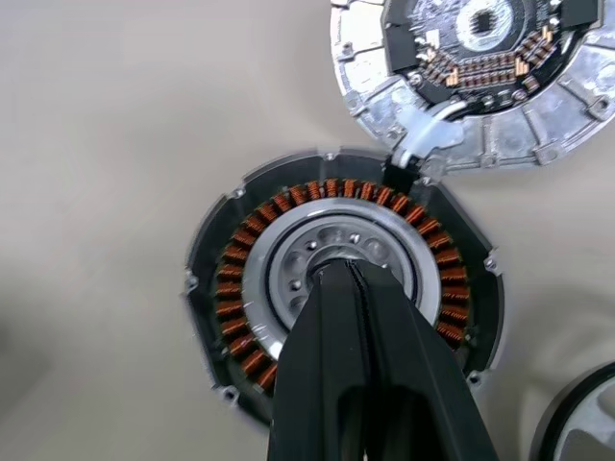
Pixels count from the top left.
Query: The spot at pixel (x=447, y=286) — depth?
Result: Looks like 11.6 cm.
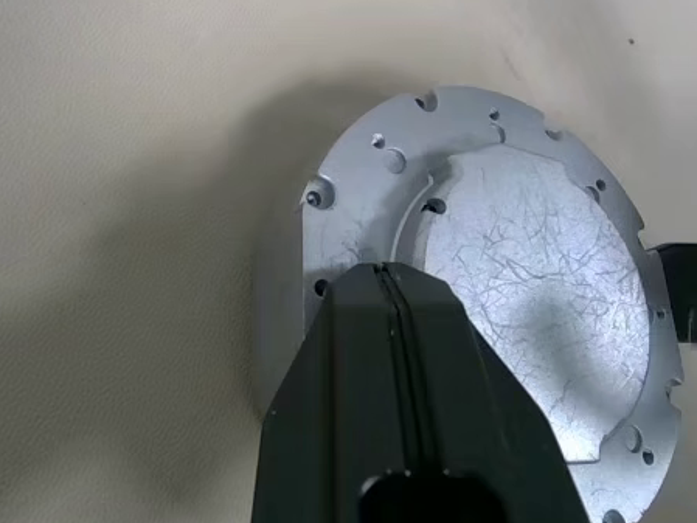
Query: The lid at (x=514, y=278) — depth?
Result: Looks like 12.0 cm.
